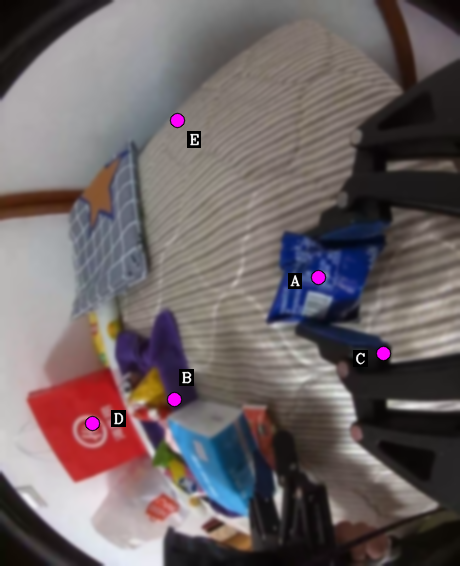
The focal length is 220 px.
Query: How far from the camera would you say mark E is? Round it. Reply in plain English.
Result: From the lens, mark E is about 22 cm away.
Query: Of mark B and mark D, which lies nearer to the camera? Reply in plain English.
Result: Comparing how far mark B and mark D are from the camera, the nearer is mark B.
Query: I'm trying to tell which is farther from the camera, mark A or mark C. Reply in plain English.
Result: Depth comparison of mark A and mark C: the farther is mark A.
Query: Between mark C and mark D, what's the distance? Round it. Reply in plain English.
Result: The real-world distance between mark C and mark D is approximately 53 cm.
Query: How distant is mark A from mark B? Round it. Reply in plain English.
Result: Mark B and mark A sit about 23 cm from each other.
